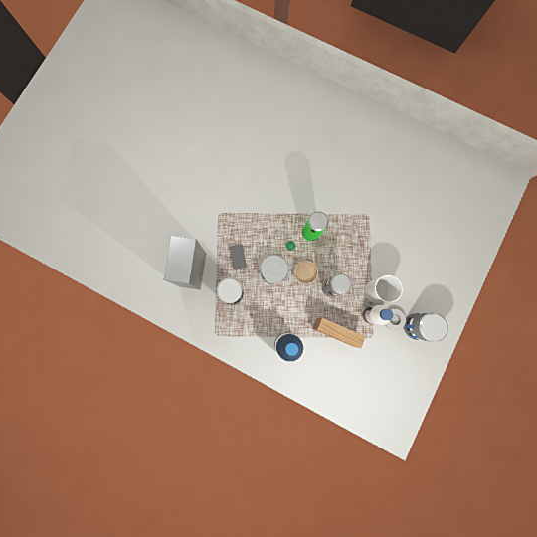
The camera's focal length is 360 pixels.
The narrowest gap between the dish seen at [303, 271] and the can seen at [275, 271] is 16 millimetres.
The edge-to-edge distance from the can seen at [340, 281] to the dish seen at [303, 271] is 23 millimetres.
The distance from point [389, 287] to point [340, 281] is 196 millimetres.
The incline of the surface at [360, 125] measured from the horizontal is 0°.
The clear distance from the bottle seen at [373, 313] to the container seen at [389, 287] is 9 millimetres.
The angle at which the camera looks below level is 82°.
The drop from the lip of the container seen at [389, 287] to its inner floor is 94 millimetres.
